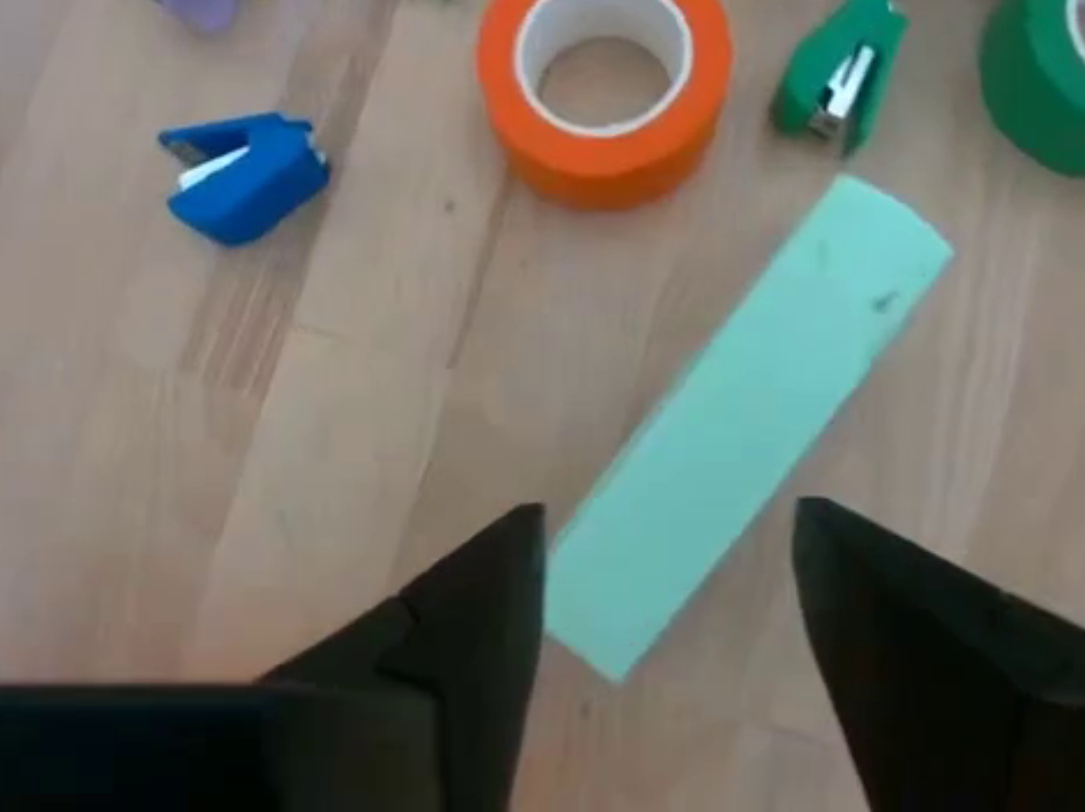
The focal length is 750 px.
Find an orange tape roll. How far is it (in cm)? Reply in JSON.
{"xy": [601, 167], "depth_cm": 17.6}
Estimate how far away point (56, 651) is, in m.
0.191
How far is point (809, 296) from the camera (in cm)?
14.5
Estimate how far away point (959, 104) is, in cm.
20.1
